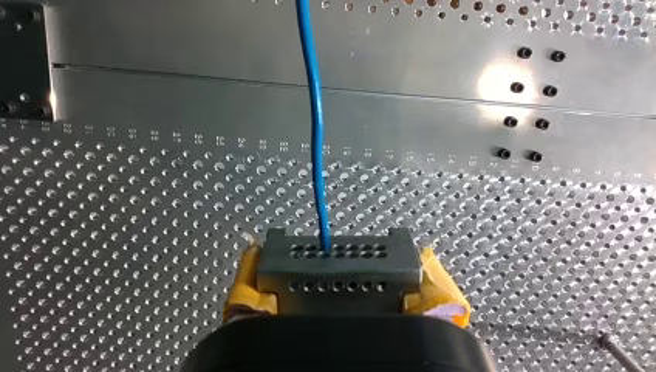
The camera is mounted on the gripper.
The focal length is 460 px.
[request] How far does the camera sit from the surface at (243,202) in cm? Reply in plain English.
[reply] The surface at (243,202) has a depth from the camera of 45.4 centimetres.
[request] Say how far the perforated table located at (115,233) is from the surface at (231,242). Use cm. Reply in plain English.
[reply] distance from the perforated table located at (115,233) to the surface at (231,242) is roughly 11.4 centimetres
[request] I'd like the distance from the camera to the perforated table located at (115,233). Use cm. Reply in plain English.
[reply] The estimated depth of the perforated table located at (115,233) from the camera is 46.3 centimetres.
[request] Determine the distance from the surface at (412,146) to the surface at (528,324). Use cm. Reply in plain English.
[reply] A straight line from the surface at (412,146) to the surface at (528,324) would be 23.5 centimetres long.
[request] Compute the depth of the surface at (528,324) in camera coordinates. Use cm. Reply in plain English.
[reply] The range from the camera to the surface at (528,324) is 49.9 centimetres.
[request] Work out how far the surface at (412,146) is from the camera's viewpoint. Use cm. Reply in plain English.
[reply] The depth of the surface at (412,146) is 43.9 centimetres.
